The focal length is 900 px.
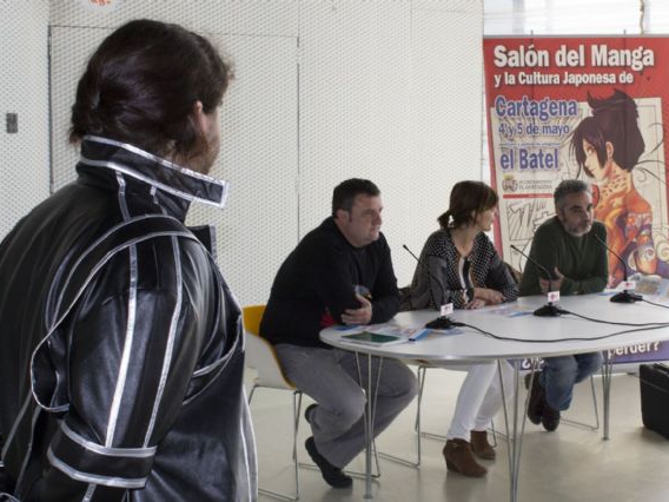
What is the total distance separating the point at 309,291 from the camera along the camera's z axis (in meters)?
3.91

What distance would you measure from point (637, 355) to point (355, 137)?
2.37 metres

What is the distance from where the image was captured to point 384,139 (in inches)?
246

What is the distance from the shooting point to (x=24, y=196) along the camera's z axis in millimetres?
5201

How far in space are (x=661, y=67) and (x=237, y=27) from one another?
9.00ft

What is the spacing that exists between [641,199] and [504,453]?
215 centimetres

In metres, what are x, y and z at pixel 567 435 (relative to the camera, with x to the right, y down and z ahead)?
(1.22, 0.97, 4.71)

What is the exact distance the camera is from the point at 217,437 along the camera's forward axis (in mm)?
1061

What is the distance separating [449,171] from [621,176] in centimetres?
122

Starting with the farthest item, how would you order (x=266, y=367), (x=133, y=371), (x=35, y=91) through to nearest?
(x=35, y=91), (x=266, y=367), (x=133, y=371)

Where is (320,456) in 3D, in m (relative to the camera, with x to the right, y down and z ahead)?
(-0.06, 0.91, 3.96)

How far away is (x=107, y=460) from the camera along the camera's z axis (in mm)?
928

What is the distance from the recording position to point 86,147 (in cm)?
107

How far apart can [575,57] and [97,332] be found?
17.0 ft

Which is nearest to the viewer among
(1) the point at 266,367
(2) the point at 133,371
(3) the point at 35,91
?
(2) the point at 133,371

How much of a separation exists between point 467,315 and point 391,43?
2693 mm

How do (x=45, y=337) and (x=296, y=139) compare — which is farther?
(x=296, y=139)

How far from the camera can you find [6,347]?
1107mm

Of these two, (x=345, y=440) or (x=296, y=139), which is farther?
(x=296, y=139)

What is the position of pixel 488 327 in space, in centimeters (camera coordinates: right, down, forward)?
(66, 33, 386)

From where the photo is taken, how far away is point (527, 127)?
558 centimetres

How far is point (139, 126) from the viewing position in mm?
1037
